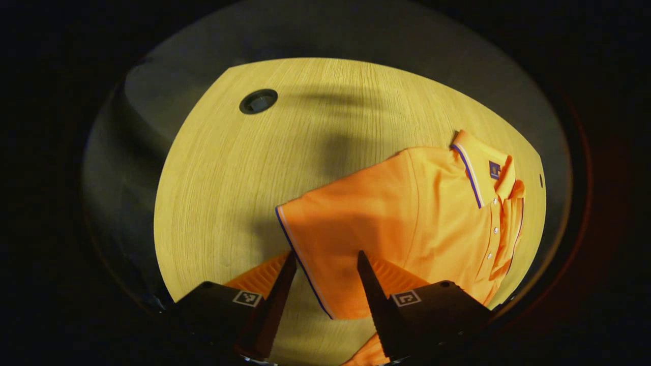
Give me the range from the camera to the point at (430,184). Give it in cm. 15.7 centimetres
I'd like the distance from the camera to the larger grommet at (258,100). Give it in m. 0.199 metres
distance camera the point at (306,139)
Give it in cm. 17.6 centimetres
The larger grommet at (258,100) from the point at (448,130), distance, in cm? 28.7 centimetres
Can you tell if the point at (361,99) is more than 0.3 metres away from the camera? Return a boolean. false
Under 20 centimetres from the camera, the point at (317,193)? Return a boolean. true
